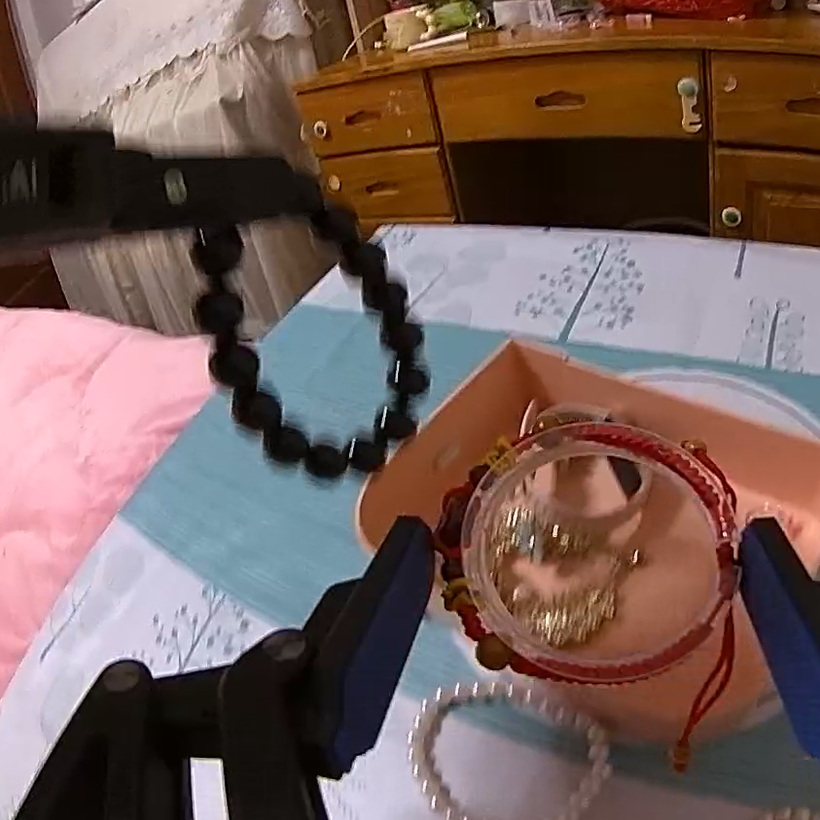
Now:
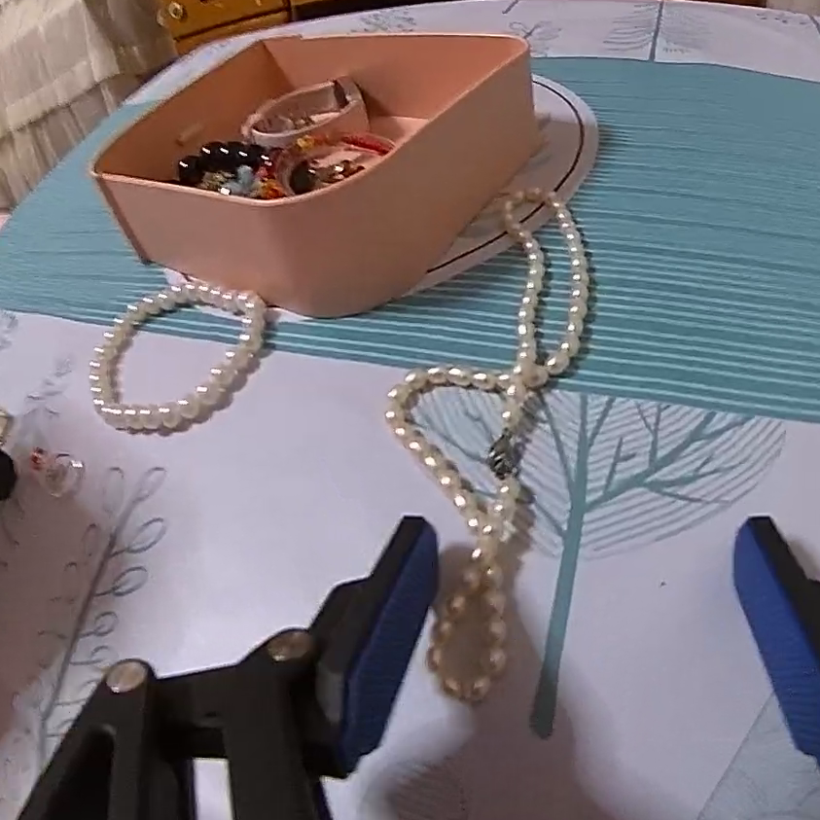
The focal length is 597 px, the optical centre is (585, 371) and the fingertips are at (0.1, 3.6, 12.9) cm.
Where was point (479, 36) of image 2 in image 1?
[793, 434]
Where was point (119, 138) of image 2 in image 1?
[381, 470]
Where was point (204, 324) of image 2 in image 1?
[518, 724]
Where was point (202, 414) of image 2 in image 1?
out of view
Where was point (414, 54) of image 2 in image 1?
[714, 425]
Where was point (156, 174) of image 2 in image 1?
[424, 513]
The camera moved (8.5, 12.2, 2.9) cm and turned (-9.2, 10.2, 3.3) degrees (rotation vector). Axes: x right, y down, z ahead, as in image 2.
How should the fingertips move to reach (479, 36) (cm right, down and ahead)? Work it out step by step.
Same point in image 1: (793, 434)
Lens distortion: too large to triangulate
Depth by eye ≈ 21.4 cm
Right of the camera ≈ -4.4 cm
Down from the camera ≈ -13.7 cm
Offset = (right, down, depth) - fingertips = (-4.4, -13.7, 21.4) - (0.1, 3.6, 12.9) = (-4.5, -17.3, 8.5) cm
Is that point where the fingertips would close? no
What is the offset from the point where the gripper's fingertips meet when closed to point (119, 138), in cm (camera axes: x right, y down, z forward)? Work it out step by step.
Same point in image 1: (381, 470)
Lens distortion: too large to triangulate
Depth by eye ≈ 19.5 cm
Right of the camera ≈ -21.4 cm
Down from the camera ≈ -10.7 cm
Offset = (right, down, depth) - fingertips = (-21.4, -10.7, 19.5) - (0.1, 3.6, 12.9) = (-21.5, -14.3, 6.6) cm
Is that point where the fingertips would close? no
